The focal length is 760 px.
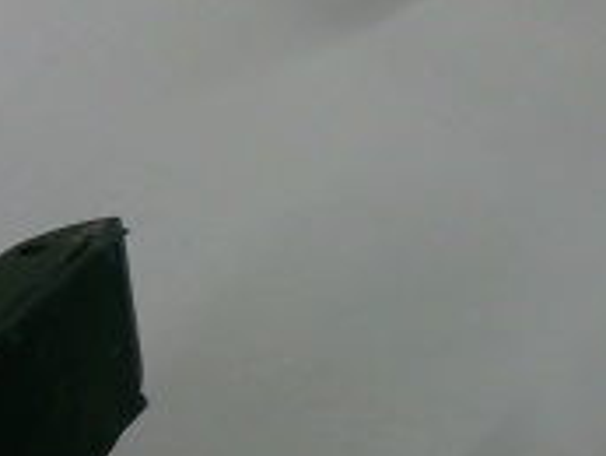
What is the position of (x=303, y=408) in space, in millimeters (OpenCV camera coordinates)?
(1, 38, 164)

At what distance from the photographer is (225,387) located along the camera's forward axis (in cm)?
17.1

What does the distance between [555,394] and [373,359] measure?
1.56 inches

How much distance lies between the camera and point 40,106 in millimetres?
249

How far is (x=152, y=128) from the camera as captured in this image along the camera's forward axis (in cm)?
23.3

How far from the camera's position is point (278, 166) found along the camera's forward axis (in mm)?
212

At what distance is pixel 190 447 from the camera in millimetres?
164

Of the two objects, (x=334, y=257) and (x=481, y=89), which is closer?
(x=334, y=257)

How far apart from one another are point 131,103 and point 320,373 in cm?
11.5

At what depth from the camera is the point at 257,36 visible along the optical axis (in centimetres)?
25.3

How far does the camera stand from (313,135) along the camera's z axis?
218 mm

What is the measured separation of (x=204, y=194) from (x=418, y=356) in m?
0.077

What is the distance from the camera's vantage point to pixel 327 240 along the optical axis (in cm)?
19.2

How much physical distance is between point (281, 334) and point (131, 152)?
81mm

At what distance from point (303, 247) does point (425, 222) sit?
0.102 feet

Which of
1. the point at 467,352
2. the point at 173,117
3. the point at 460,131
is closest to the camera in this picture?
the point at 467,352

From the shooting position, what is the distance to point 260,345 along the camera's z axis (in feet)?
0.577

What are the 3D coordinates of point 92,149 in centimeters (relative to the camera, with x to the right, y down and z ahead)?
(-5.9, -2.3, 23.2)

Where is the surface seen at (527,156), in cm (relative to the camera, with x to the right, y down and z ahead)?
(6.0, -1.9, 19.7)

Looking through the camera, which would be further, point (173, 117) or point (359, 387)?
point (173, 117)

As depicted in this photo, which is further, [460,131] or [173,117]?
[173,117]

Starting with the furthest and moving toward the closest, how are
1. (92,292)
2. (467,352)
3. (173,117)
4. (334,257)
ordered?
1. (173,117)
2. (334,257)
3. (467,352)
4. (92,292)

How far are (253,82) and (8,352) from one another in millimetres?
172
